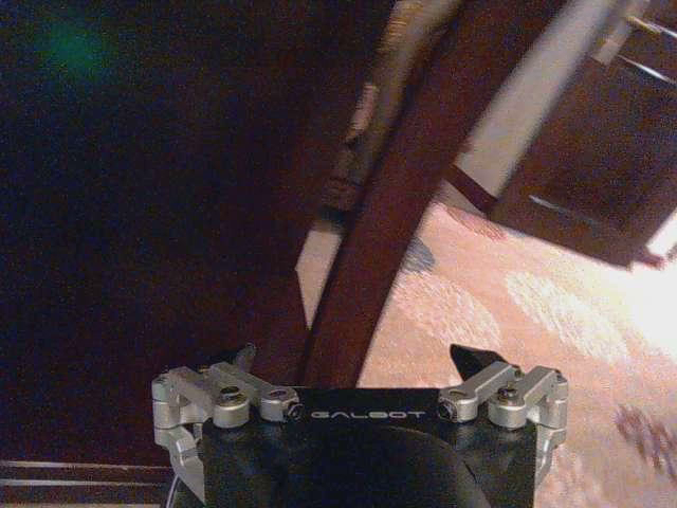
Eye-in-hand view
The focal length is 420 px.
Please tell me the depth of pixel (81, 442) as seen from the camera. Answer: Along the camera's viewing axis, pixel (81, 442) is 44.5 cm out.
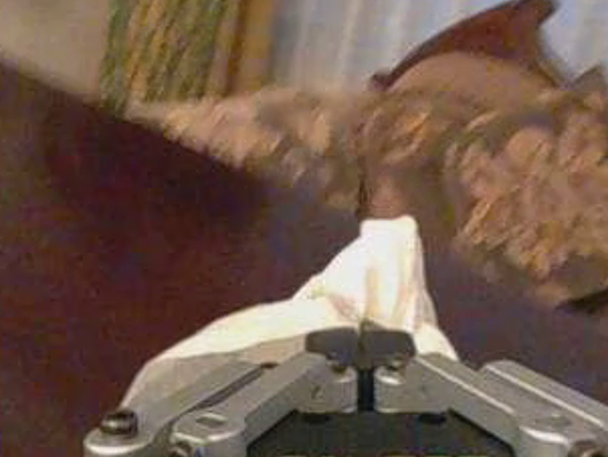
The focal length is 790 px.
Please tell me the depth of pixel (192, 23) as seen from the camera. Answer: Along the camera's viewing axis, pixel (192, 23) is 221.2 cm out.
